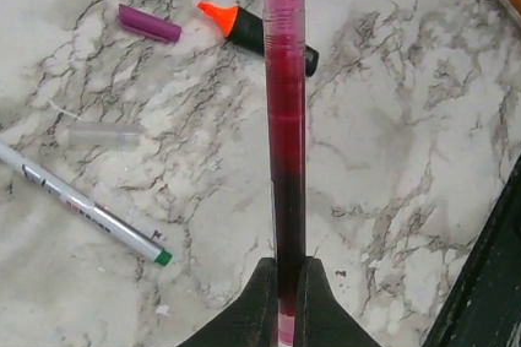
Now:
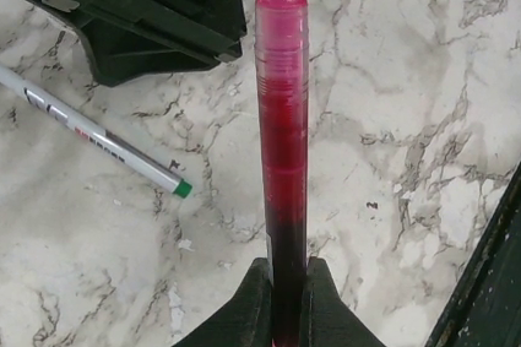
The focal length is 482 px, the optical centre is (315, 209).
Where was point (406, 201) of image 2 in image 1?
[373, 269]
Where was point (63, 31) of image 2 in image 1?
[61, 112]
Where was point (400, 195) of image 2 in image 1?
[367, 264]
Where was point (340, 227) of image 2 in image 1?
hidden
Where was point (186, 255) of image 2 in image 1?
[164, 320]
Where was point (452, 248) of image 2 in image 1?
[416, 314]
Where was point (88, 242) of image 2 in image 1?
[72, 307]
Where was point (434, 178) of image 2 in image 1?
[400, 248]
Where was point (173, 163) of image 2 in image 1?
[155, 233]
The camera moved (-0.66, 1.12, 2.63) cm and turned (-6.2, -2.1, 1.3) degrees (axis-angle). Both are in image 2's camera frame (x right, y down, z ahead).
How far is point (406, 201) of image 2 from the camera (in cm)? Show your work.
Same point in image 1: (373, 269)
Lens distortion: small
With the camera's turn undone = (373, 269) rotated by (6.2, 2.1, -1.3) degrees = (391, 215)
Parallax in x = 391 - 406 = -15 px
Pixels from centre = 391 - 315 = 76 px
Depth = (focal length * move right - pixels from centre * move ahead) / parallax = (482 * (-0.66) - 76 * 2.63) / (-15) = (-318.12 - 199.88) / (-15) = -518 / (-15) = 34.5 cm
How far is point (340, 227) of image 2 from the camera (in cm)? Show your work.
Same point in image 1: hidden, so can't triangulate
Depth by eye ~ 32.4 cm
